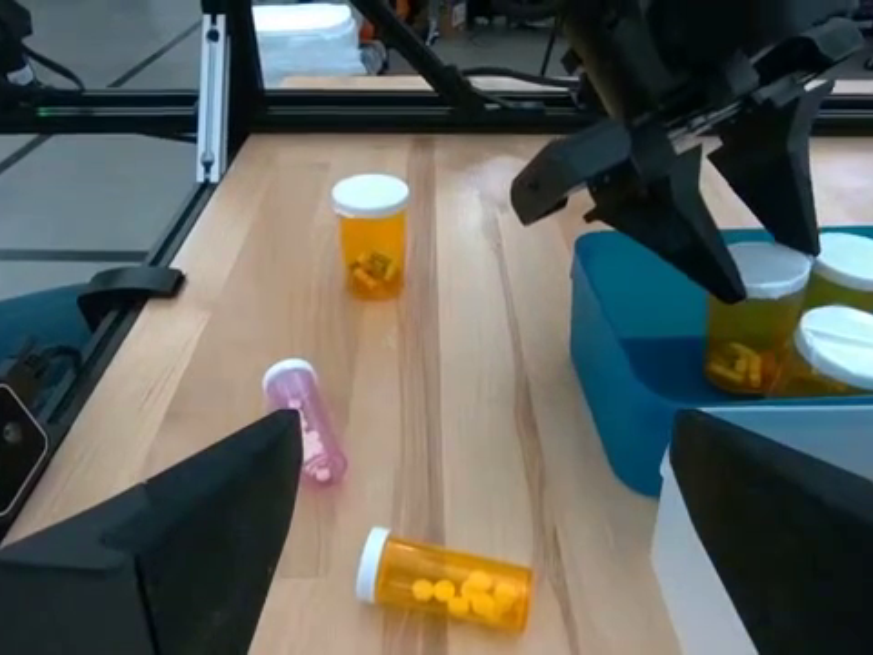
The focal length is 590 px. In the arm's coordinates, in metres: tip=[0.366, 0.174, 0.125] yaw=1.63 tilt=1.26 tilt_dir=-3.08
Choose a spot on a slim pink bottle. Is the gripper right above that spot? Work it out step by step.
Slim pink bottle: pixel (290, 379)
Spot straight below the gripper: below the picture
Gap right in the picture ≈ -0.081 m
Gap up in the picture ≈ 0.134 m
Picture right, in the arm's axes = (cos(yaw), sin(yaw)) = (cos(1.63), sin(1.63)) = (-0.059, 0.998)
Picture up, in the arm's axes = (-sin(yaw), cos(yaw)) = (-0.998, -0.059)
Move = gap right × picture right + gap up × picture up = -0.081 × (-0.059, 0.998) + 0.134 × (-0.998, -0.059) = (-0.129, -0.089) m
New position = tip + move = (0.366, 0.174) + (-0.129, -0.089) = (0.237, 0.085) m
Length of the move = √((-0.129)² + (-0.089)²) = 0.157 m
Lined up (within 0.02 m)? 0.157 ≥ 0.02, so no
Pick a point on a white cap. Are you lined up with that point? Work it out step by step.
White cap: pixel (855, 346)
Spot straight below the gripper: below the picture
Gap right in the picture ≈ 0.160 m
Gap up in the picture ≈ 0.106 m
Picture right, in the arm's axes = (cos(yaw), sin(yaw)) = (cos(1.63), sin(1.63)) = (-0.059, 0.998)
Picture up, in the arm's axes = (-sin(yaw), cos(yaw)) = (-0.998, -0.059)
Move = gap right × picture right + gap up × picture up = 0.160 × (-0.059, 0.998) + 0.106 × (-0.998, -0.059) = (-0.115, 0.153) m
New position = tip + move = (0.366, 0.174) + (-0.115, 0.153) = (0.251, 0.327) m
Length of the move = √((-0.115)² + 0.153²) = 0.191 m
Lined up (within 0.02 m)? 0.191 ≥ 0.02, so no
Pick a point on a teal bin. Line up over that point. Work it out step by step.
Teal bin: pixel (637, 302)
Spot straight below the gripper: below the picture
Gap right in the picture ≈ 0.104 m
Gap up in the picture ≈ 0.193 m
Picture right, in the arm's axes = (cos(yaw), sin(yaw)) = (cos(1.63), sin(1.63)) = (-0.059, 0.998)
Picture up, in the arm's axes = (-sin(yaw), cos(yaw)) = (-0.998, -0.059)
Move = gap right × picture right + gap up × picture up = 0.104 × (-0.059, 0.998) + 0.193 × (-0.998, -0.059) = (-0.199, 0.092) m
New position = tip + move = (0.366, 0.174) + (-0.199, 0.092) = (0.167, 0.266) m
Length of the move = √((-0.199)² + 0.092²) = 0.219 m
Lined up before moving (within 0.02 m)? 0.219 ≥ 0.02, so no
